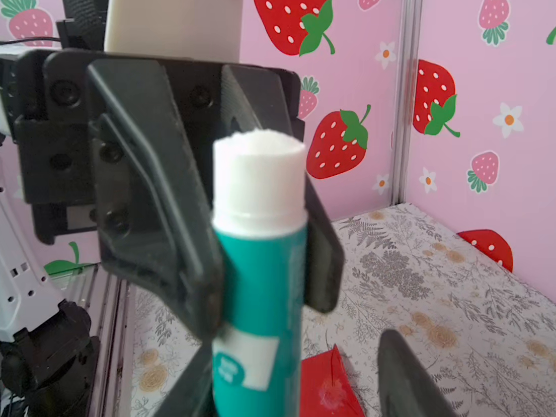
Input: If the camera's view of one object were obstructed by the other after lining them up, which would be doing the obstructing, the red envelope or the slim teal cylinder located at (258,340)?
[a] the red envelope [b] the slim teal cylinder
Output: [b] the slim teal cylinder
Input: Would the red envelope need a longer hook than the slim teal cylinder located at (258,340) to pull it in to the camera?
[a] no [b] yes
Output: [b] yes
